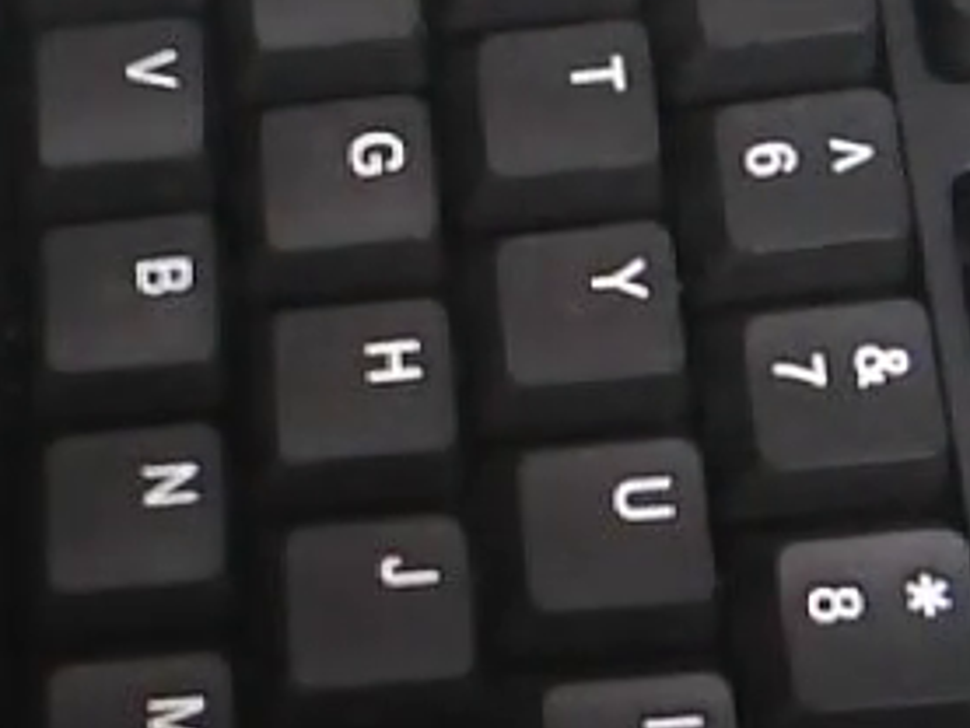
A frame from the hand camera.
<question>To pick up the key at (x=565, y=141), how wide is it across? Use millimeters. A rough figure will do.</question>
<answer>16 mm.</answer>
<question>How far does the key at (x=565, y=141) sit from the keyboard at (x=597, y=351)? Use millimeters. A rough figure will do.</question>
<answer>19 mm.</answer>
